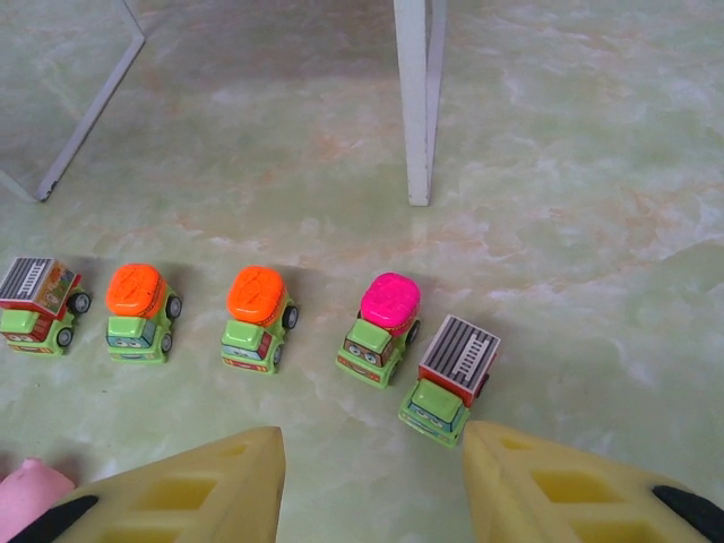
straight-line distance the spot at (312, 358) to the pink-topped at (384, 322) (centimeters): 5.2
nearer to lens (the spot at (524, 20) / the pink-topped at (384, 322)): pink-topped at (384, 322)
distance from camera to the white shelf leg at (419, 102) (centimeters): 20.7
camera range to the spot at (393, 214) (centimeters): 27.9
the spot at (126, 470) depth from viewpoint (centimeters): 21.9
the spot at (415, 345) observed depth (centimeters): 23.4
